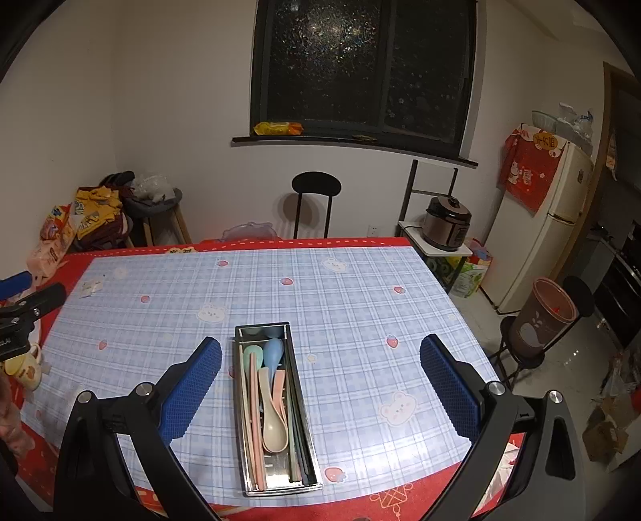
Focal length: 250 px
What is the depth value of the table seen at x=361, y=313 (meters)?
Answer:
0.511 meters
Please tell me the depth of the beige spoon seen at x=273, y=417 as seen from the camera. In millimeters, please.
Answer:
307 millimeters
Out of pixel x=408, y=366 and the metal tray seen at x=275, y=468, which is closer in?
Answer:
The metal tray seen at x=275, y=468
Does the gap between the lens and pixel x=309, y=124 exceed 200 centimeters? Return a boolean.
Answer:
False
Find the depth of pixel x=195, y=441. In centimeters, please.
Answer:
26.7 centimeters
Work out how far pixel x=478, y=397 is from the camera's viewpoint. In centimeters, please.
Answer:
6.0 centimeters
